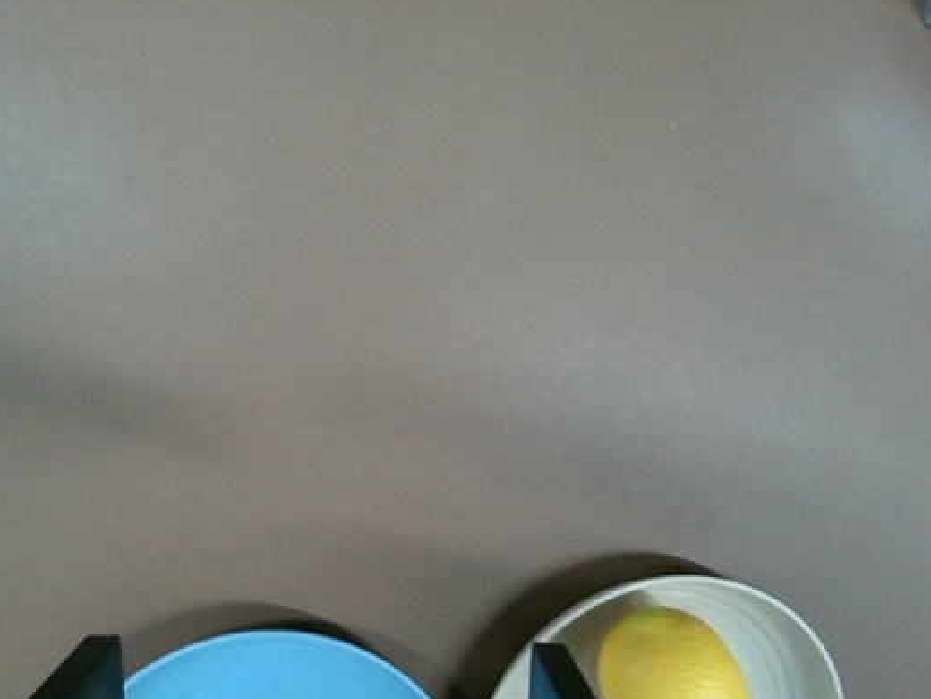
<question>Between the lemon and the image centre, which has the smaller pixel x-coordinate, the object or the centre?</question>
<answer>the centre</answer>
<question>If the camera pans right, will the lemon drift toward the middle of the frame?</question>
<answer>yes</answer>
